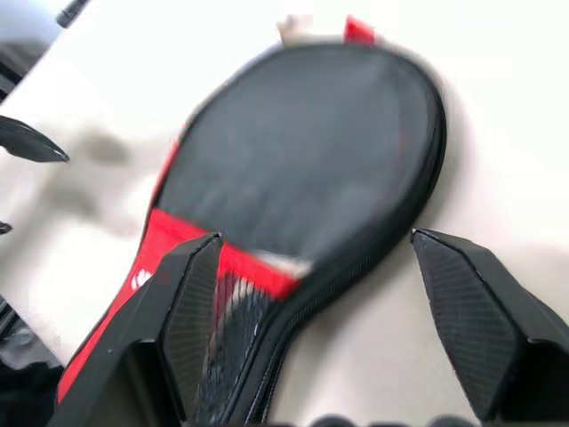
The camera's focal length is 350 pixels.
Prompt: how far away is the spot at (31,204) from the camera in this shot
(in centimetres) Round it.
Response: Its depth is about 35 cm.

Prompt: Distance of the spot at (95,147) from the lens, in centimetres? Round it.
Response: It's roughly 35 cm from the lens.

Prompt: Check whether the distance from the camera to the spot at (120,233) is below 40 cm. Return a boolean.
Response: True

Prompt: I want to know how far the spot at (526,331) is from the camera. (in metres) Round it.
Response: It's about 0.06 m away.

